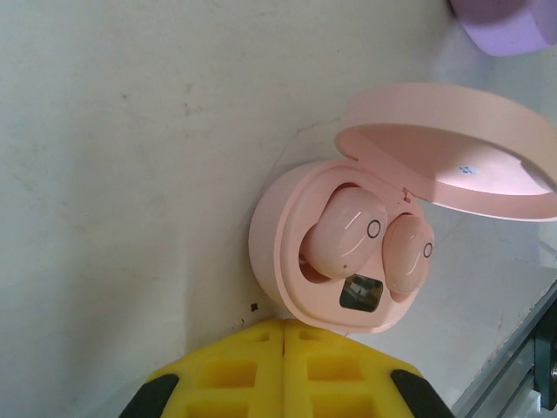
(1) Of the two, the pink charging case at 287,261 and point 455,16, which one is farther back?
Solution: point 455,16
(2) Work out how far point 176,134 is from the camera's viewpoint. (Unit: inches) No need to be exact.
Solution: approximately 3 inches
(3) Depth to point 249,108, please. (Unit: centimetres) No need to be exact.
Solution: approximately 8 centimetres
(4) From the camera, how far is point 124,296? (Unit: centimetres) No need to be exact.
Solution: approximately 7 centimetres
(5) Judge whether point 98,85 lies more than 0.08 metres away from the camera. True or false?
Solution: false
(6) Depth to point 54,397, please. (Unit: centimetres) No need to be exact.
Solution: approximately 6 centimetres
